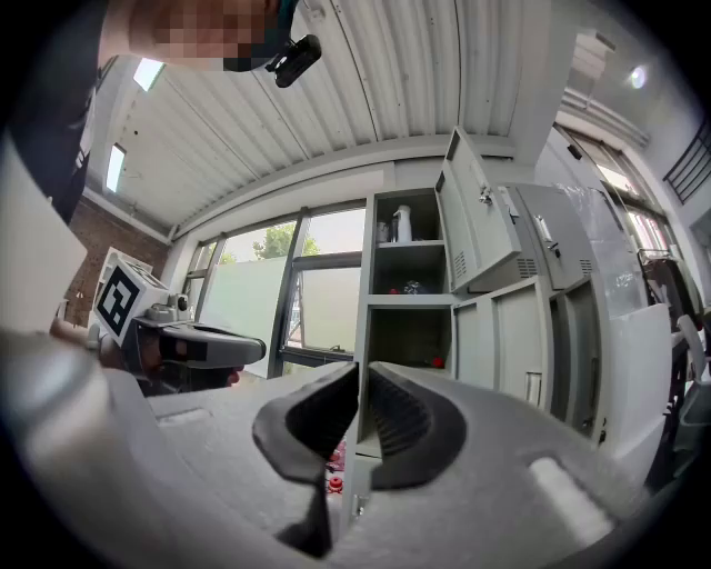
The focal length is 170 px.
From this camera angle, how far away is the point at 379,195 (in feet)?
2.092

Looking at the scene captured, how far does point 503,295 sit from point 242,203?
2685mm

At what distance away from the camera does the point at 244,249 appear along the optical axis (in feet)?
6.952

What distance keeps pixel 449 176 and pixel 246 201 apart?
7.877 feet

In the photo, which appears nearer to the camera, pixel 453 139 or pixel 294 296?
pixel 453 139

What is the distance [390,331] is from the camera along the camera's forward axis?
837mm

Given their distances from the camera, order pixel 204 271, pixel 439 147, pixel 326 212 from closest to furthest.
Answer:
pixel 439 147, pixel 326 212, pixel 204 271

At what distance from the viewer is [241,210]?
74.20 inches

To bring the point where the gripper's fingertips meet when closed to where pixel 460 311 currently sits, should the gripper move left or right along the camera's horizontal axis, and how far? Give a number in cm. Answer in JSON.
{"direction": "right", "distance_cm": 27.8}

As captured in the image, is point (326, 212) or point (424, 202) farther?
point (326, 212)

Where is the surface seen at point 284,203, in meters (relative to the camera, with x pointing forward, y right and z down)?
(1.784, -0.859, -0.914)

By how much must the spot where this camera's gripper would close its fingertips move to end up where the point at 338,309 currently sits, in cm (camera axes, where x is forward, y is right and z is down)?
(133.1, -16.4, 19.0)

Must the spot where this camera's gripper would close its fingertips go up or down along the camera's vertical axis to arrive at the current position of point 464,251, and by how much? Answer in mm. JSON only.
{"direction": "up", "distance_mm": 128}

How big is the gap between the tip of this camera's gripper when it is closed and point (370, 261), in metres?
0.461

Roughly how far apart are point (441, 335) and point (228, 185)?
2.876m

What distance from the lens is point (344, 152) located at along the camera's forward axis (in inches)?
53.84

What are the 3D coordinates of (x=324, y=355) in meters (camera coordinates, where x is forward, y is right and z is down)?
(1.247, -0.260, 0.579)

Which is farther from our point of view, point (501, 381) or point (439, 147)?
point (439, 147)

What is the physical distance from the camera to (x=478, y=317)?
12.55 inches

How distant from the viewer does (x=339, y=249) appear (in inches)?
63.52

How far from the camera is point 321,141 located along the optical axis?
4.379 ft

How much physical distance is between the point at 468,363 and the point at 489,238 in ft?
0.944

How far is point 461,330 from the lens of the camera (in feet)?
1.269

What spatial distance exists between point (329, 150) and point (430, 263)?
1558 mm

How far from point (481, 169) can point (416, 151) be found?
4.196 ft

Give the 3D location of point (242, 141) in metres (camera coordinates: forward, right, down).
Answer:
(1.229, -1.193, -1.450)

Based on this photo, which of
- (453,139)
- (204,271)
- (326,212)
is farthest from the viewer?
(204,271)
